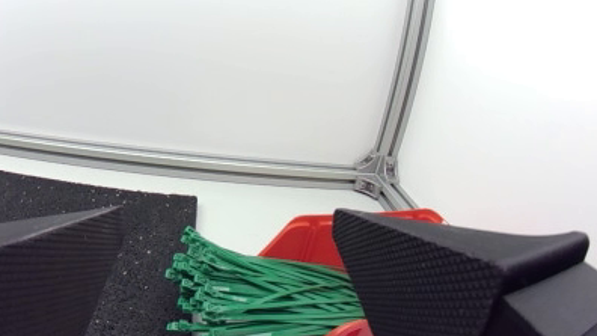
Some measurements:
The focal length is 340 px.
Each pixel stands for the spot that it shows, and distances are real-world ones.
Question: Point (519, 97) from point (178, 137), distance? Roughly is fine. Say it as you would aloud.
Answer: Fifty-eight centimetres

Question: What is the true 3D distance from point (460, 171) to point (80, 271)? Roughly is fine. Say it as you would aloud.
Answer: Fifty-five centimetres

Question: Is point (178, 137) more in the foreground than point (466, 32)? Return a boolean.
Answer: False

